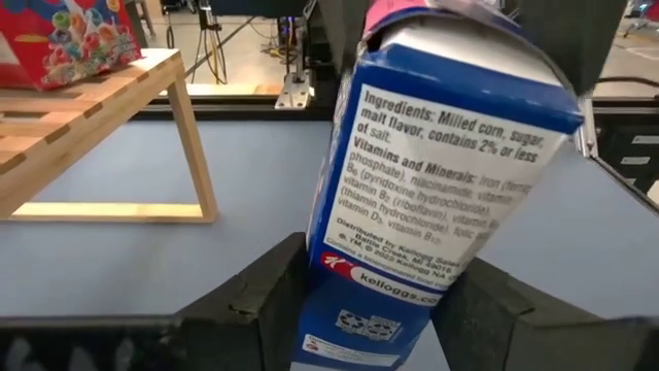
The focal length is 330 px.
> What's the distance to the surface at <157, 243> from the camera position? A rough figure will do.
32 centimeters
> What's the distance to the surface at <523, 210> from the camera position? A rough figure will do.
37 centimeters
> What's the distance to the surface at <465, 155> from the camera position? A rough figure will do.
6 centimeters
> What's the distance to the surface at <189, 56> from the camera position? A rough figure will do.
366 centimeters
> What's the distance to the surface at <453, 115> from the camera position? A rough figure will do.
6 centimeters
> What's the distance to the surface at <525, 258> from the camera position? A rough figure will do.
31 centimeters
